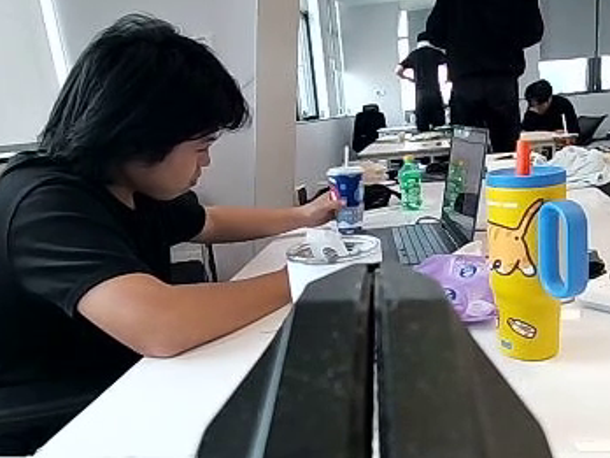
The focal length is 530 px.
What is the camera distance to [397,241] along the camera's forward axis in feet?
3.610

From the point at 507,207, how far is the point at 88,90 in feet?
2.080

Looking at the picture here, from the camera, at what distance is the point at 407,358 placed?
2.57 inches

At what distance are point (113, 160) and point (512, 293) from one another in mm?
614

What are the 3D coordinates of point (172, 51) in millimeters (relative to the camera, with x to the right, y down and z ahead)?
(-196, -267, 839)

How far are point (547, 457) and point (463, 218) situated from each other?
1.001 m

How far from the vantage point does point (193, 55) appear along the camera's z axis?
86.2cm

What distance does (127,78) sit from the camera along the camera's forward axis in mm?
815

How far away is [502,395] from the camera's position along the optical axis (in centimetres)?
6.1

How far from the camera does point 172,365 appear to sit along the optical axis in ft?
2.150

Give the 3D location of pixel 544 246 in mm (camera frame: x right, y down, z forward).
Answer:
(243, 18, 513)

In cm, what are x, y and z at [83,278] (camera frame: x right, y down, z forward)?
(-28.1, 6.4, 71.8)

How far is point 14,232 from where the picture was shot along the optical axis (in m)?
0.755

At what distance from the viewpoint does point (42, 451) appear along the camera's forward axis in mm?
512

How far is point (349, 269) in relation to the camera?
9.1 cm
